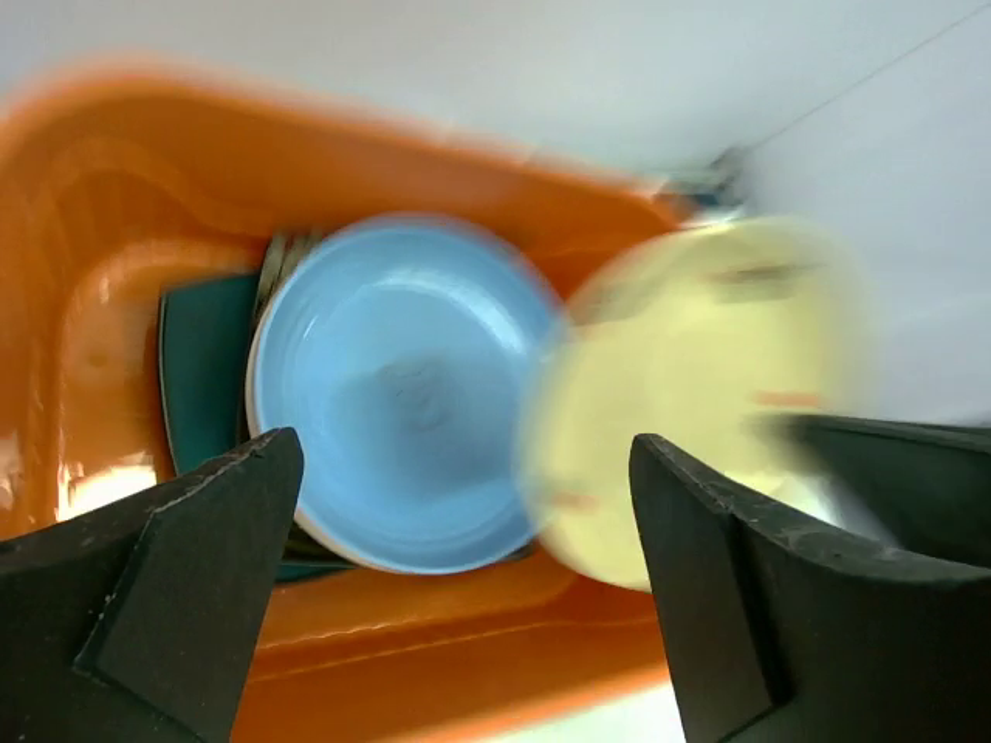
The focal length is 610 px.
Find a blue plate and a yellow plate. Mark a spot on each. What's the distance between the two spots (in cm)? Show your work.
Blue plate: at (400, 341), depth ≈ 34.5 cm
Yellow plate: at (706, 333), depth ≈ 23.8 cm
Gap across the image ≈ 13.5 cm
Depth gap = 34.5 - 23.8 = 10.7 cm
Total distance = sqrt(gap across the image^2 + depth gap^2) = sqrt(13.5^2 + 10.7^2) = 17.2 cm
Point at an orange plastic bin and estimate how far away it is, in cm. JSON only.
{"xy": [146, 181], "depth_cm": 28.8}
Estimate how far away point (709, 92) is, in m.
0.55
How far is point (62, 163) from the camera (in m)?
0.24
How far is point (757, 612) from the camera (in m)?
0.08
